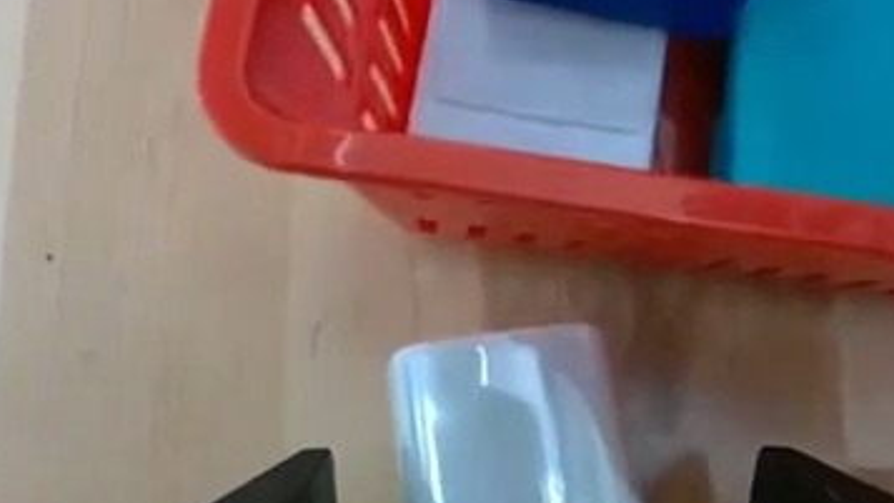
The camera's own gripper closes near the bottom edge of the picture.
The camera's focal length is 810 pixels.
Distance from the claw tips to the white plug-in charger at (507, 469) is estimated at 2.2 centimetres.
